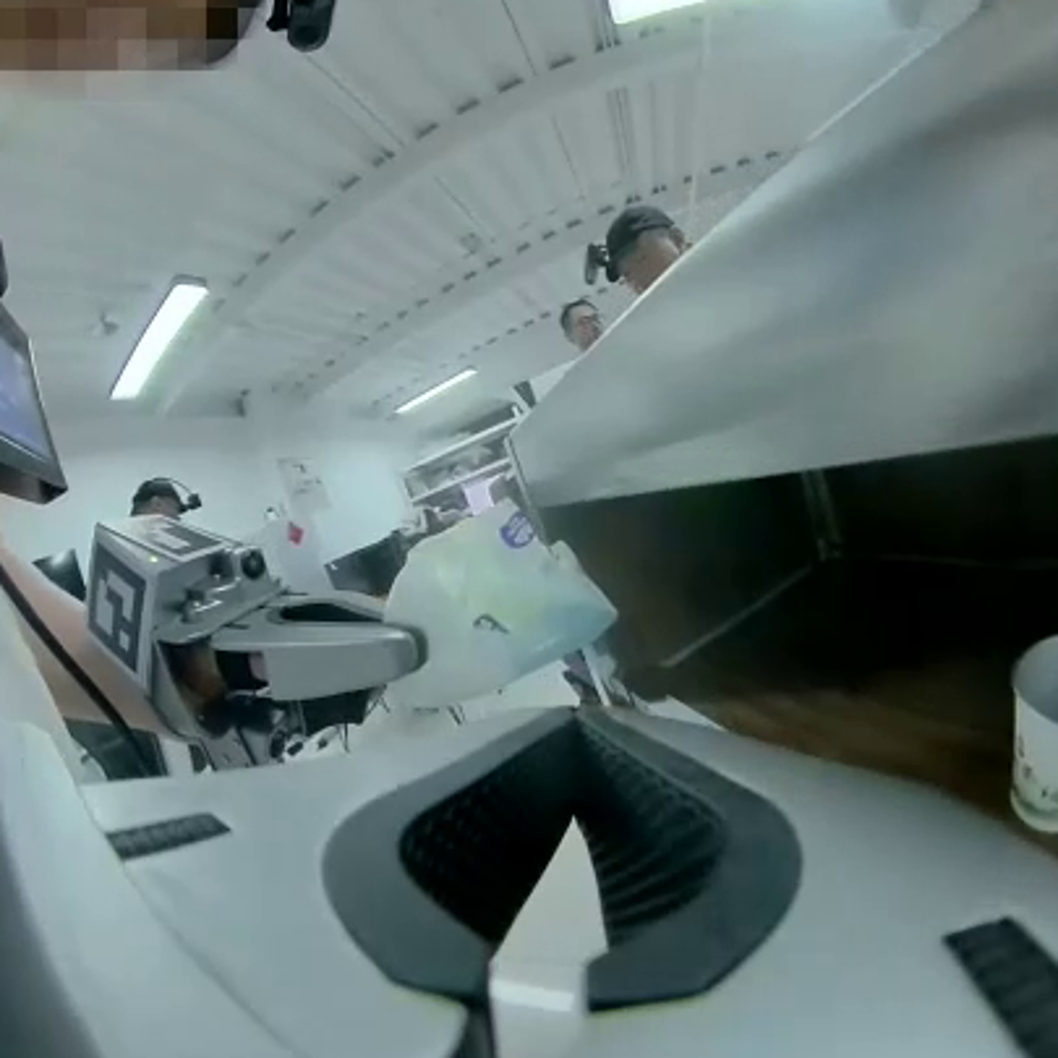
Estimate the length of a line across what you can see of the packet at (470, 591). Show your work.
Physical size ≈ 8.7 cm
Edge pixels: (442, 532), (515, 683)
Size in the image = √((515 − 442)² + (683 − 532)²) = 168 px
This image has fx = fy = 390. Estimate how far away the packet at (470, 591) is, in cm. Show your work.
Depth = focal length × physical size / size in the image = 390 × 8.7 / 168 = 20.2 cm
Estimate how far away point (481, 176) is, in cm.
206.2
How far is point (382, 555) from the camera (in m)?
2.71
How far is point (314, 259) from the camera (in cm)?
214.6
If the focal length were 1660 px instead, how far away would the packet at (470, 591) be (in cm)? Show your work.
Depth = focal length × physical size / size in the image = 1660 × 8.7 / 168 = 86.0 cm
